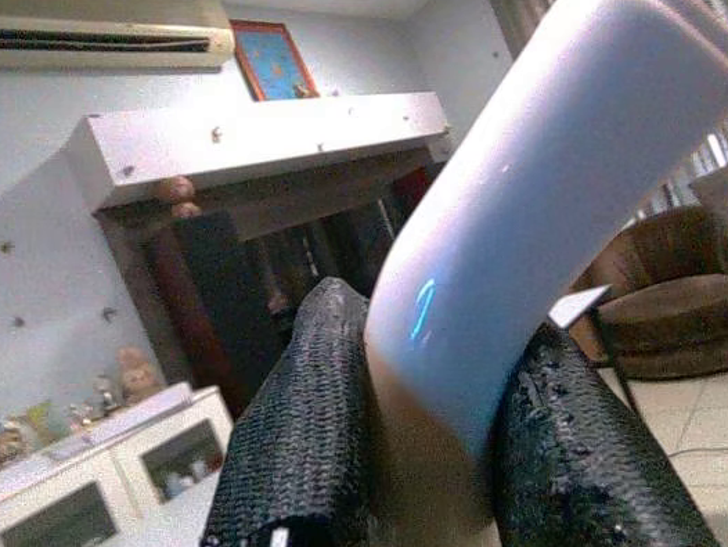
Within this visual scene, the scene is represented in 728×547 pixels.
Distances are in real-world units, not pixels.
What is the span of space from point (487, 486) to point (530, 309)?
0.03 meters

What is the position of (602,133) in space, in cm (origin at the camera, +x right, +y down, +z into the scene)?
(2.8, -1.6, 6.5)

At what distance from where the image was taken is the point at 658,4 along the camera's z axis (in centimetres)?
6.3

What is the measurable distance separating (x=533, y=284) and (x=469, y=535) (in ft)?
0.12

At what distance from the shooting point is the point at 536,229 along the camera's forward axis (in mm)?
67

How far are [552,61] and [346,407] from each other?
4.8 centimetres

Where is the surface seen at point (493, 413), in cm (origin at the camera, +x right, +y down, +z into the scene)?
(1.6, 1.8, 7.1)

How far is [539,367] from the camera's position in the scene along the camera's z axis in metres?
0.07

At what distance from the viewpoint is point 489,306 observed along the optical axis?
6.8cm

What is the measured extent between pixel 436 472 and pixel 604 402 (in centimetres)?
2.3

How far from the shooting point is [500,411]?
7.1 cm

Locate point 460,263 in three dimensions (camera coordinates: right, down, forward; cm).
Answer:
(1.2, -0.1, 6.8)

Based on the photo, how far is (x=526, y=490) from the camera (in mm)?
61

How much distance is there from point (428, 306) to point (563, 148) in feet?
0.08

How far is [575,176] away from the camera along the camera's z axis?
0.07 metres

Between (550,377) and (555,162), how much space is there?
26 millimetres

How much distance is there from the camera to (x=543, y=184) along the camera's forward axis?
0.07 metres

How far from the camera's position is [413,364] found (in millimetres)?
70
